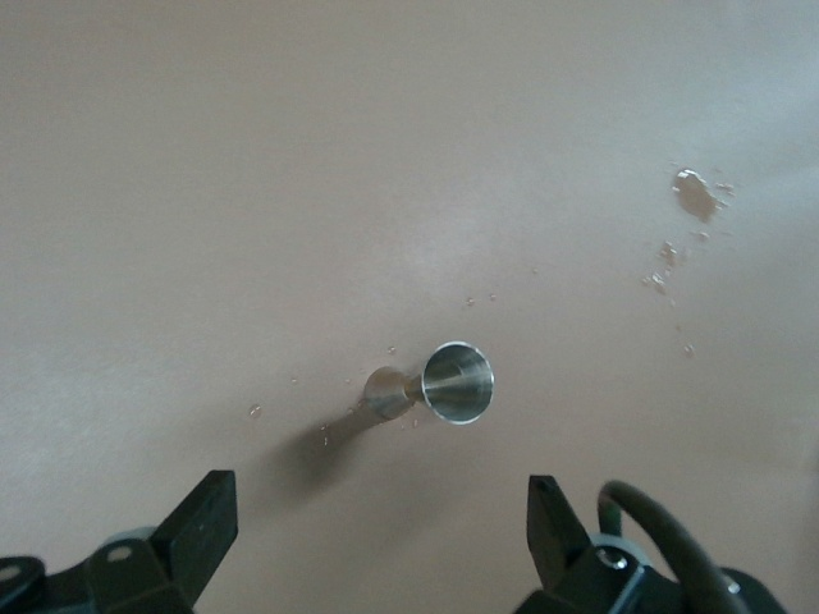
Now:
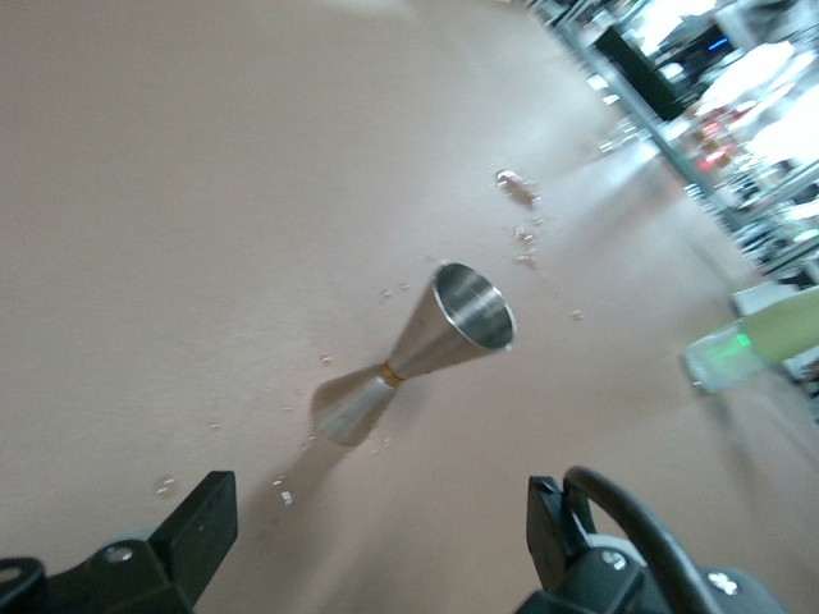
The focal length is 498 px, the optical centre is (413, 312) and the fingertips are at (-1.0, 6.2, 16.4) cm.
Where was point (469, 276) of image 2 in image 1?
[460, 356]
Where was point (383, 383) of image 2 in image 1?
[404, 394]
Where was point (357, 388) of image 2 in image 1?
[391, 387]
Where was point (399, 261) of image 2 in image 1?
[498, 271]
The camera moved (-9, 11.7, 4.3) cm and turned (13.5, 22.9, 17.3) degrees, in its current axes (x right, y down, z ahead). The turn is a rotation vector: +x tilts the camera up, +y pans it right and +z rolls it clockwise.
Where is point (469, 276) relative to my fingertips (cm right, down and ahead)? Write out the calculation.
Match in image 1: (460, 356)
Lens distortion: small
With the camera's turn undone = (460, 356) rotated by (-13.5, -22.9, -17.3) degrees = (287, 497)
Parallax in y = 497 - 276 = 221 px
Pixels from centre = 497 - 312 = 185 px
Depth = (focal length · move down - pixels from centre · move ahead) / parallax = (498 · 11.7 - 185 · 4.3) / 221 = (5826.6 - 795.5) / 221 = 5031.1 / 221 = 22.8 cm
Right of the camera = (x - centre x) · depth / focal length = (469 - 413) · 22.8 / 498 = 2.6 cm
Down from the camera = (y - centre y) · depth / focal length = (276 - 312) · 22.8 / 498 = -1.6 cm
Offset = (right, down, depth) - fingertips = (2.6, -1.6, 22.8) - (-1.0, 6.2, 16.4) = (3.6, -7.8, 6.4) cm
Between the fingers? no
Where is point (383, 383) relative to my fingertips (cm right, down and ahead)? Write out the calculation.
Match in image 1: (404, 394)
Lens distortion: small
With the camera's turn undone = (404, 394) rotated by (-13.5, -22.9, -17.3) degrees = (236, 567)
Parallax in y = 567 - 383 = 184 px
Pixels from centre = 567 - 312 = 255 px
Depth = (focal length · move down - pixels from centre · move ahead) / parallax = (498 · 11.7 - 255 · 4.3) / 184 = (5826.6 - 1096.5) / 184 = 4730.1 / 184 = 25.7 cm
Right of the camera = (x - centre x) · depth / focal length = (383 - 413) · 25.7 / 498 = -1.5 cm
Down from the camera = (y - centre y) · depth / focal length = (383 - 312) · 25.7 / 498 = 3.7 cm
Offset = (right, down, depth) - fingertips = (-1.5, 3.7, 25.7) - (-1.0, 6.2, 16.4) = (-0.5, -2.5, 9.3) cm
Between the fingers? no
